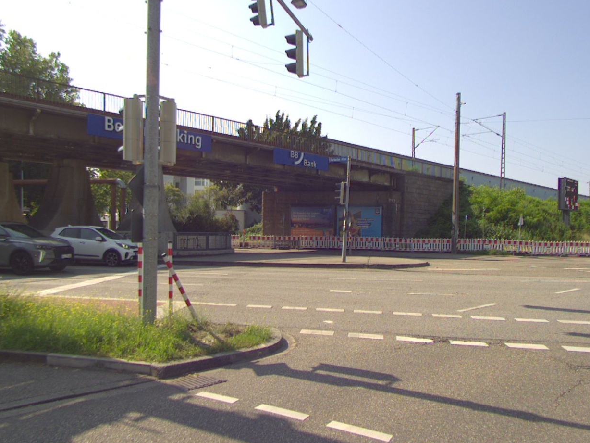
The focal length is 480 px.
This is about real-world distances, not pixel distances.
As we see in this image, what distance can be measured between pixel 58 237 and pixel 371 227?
27327mm

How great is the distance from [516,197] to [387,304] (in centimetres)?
3683

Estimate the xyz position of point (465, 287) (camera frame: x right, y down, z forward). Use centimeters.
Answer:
(443, 166, 1262)

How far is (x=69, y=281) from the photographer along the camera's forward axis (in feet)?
41.6

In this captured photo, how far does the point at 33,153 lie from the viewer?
89.8ft

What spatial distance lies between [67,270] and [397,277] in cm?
1101

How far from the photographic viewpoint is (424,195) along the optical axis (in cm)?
4119

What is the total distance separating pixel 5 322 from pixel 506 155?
53.3m

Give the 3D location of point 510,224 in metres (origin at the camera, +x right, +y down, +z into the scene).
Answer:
(17.26, 0.30, 39.28)

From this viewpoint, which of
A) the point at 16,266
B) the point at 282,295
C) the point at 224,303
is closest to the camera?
the point at 224,303

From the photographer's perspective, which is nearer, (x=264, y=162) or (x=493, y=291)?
(x=493, y=291)

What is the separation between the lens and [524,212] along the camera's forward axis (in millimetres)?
39835

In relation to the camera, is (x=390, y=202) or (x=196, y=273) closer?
(x=196, y=273)

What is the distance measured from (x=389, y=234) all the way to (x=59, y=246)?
92.6 ft

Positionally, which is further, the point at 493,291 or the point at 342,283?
the point at 342,283

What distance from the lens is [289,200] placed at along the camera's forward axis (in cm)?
4017

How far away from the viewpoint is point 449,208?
40768 mm

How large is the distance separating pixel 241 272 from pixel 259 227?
1200 inches

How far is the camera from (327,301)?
9.84m

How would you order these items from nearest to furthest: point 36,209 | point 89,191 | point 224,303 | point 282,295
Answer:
point 224,303, point 282,295, point 36,209, point 89,191

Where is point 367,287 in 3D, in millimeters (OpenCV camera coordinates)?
(1854, 1641, 12384)

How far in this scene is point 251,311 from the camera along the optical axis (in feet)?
27.8

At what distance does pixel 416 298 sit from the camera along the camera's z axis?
10.4 m
